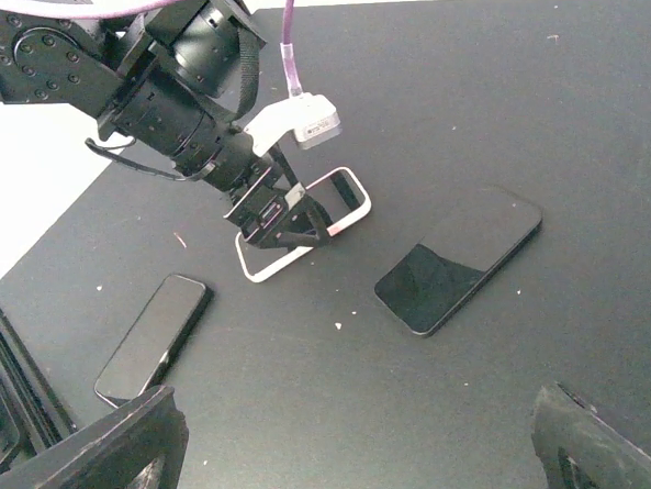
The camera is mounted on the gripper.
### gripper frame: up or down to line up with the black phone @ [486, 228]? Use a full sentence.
In the gripper's frame, the vertical direction toward the black phone @ [486, 228] is down.

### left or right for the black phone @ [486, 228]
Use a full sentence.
Horizontally, the black phone @ [486, 228] is offset from the gripper to the right.

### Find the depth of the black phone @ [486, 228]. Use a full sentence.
In this image, the depth of the black phone @ [486, 228] is roughly 37.0 cm.

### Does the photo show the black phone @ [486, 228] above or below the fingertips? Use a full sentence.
The black phone @ [486, 228] appears above the fingertips in the photo.

